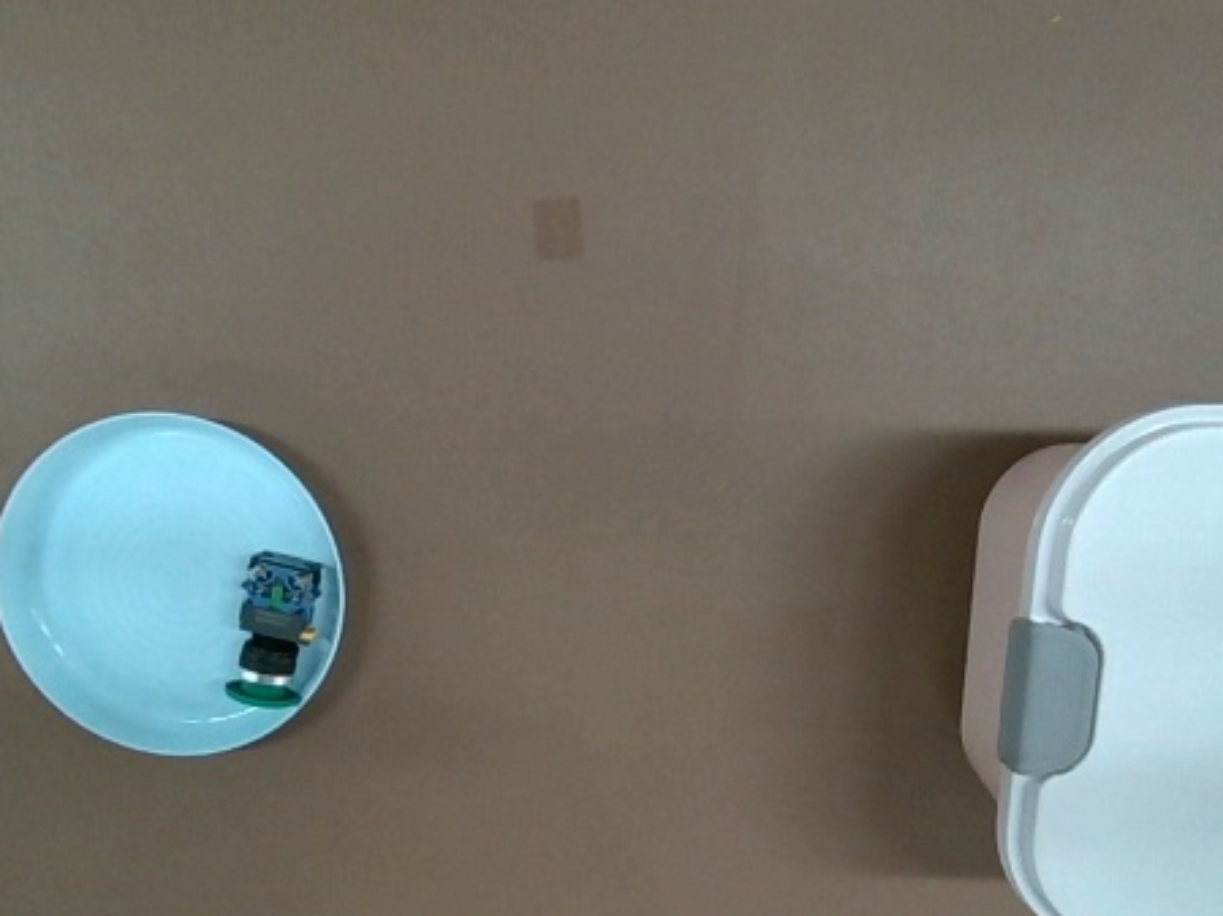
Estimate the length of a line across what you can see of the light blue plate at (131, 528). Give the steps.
Physical size ~ 18.4 cm
Opposite edges: (168, 414), (168, 754)
Apparent size = 754 - 414 = 340 px
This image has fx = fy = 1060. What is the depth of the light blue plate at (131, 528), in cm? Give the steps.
Distance = focal length * physical size / apparent size = 1060 * 18.4 / 340 = 57.4 cm
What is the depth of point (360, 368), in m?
0.547
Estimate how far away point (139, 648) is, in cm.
57.9
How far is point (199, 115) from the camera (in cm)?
51.7
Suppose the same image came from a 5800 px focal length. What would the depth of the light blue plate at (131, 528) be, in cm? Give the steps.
Distance = focal length * physical size / apparent size = 5800 * 18.4 / 340 = 313.9 cm
